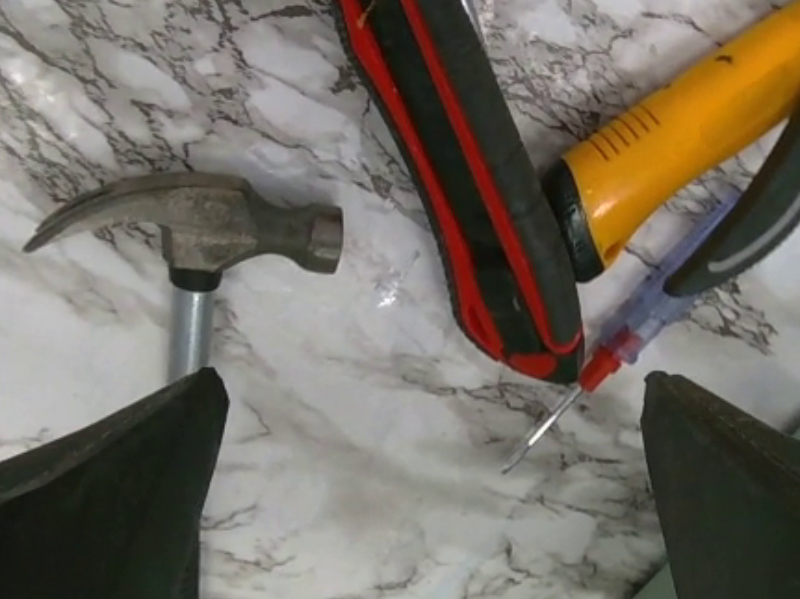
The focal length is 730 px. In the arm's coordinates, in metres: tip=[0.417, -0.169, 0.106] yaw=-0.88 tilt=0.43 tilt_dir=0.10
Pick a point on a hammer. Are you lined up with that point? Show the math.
Hammer: at (216, 223)
Going straight down, the gripper lands at: (375, 223)
Error right in the picture ≈ -0.044 m
Error up in the picture ≈ 0.011 m
Picture right, in the arm's axes = (cos(yaw), sin(yaw)) = (cos(-0.88), sin(-0.88)) = (0.637, -0.771)
Picture up, in the arm's axes = (-sin(yaw), cos(yaw)) = (0.771, 0.637)
Move = error right × picture right + error up × picture up = -0.044 × (0.637, -0.771) + 0.011 × (0.771, 0.637) = (-0.020, 0.041) m
Goal = tip + move = (0.417, -0.169) + (-0.020, 0.041) = (0.397, -0.128) m
Distance to move = √((-0.020)² + 0.041²) = 0.046 m
Lined up (within 0.02 m)? 0.046 ≥ 0.02, so no
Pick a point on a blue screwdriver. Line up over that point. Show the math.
Blue screwdriver: at (650, 308)
Going straight down, the gripper lands at: (375, 223)
Error right in the picture ≈ 0.091 m
Error up in the picture ≈ -0.038 m
Picture right, in the arm's axes = (cos(yaw), sin(yaw)) = (cos(-0.88), sin(-0.88)) = (0.637, -0.771)
Picture up, in the arm's axes = (-sin(yaw), cos(yaw)) = (0.771, 0.637)
Move = error right × picture right + error up × picture up = 0.091 × (0.637, -0.771) + (-0.038) × (0.771, 0.637) = (0.029, -0.094) m
Goal = tip + move = (0.417, -0.169) + (0.029, -0.094) = (0.446, -0.263) m
Distance to move = √(0.029² + (-0.094)²) = 0.098 m
Lined up already (within 0.02 m)? 0.098 ≥ 0.02, so no
